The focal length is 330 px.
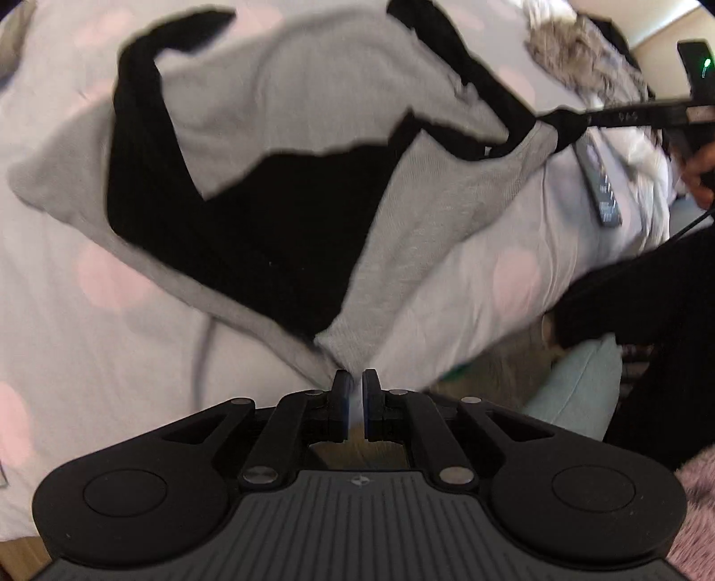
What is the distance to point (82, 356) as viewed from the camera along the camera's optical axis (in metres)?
0.16

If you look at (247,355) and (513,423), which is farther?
(247,355)

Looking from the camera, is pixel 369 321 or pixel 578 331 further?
pixel 578 331

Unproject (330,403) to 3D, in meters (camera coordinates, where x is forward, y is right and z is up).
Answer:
(0.102, -0.009, -0.033)

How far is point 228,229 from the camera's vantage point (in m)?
0.20

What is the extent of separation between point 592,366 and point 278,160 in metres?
0.33

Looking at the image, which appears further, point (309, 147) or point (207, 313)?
point (309, 147)

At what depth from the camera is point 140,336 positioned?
18.1 cm

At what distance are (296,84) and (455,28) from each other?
0.26m

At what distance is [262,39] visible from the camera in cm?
23.8

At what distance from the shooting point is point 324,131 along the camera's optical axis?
23.3 cm

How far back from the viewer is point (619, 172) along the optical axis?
1.335 ft

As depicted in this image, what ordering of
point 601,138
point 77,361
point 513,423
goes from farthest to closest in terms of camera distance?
1. point 601,138
2. point 77,361
3. point 513,423

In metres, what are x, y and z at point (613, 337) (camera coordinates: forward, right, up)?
(0.280, 0.273, -0.041)

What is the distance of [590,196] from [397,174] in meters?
0.31

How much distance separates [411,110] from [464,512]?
0.30 m

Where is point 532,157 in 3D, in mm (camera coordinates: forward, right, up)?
(288, 178, 146)

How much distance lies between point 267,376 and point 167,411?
72mm

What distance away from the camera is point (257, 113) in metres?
0.21

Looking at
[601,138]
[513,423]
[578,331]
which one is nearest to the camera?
[513,423]

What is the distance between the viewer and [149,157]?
0.18 metres

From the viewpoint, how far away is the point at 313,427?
0.299 ft

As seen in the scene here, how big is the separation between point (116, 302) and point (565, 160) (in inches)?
19.51
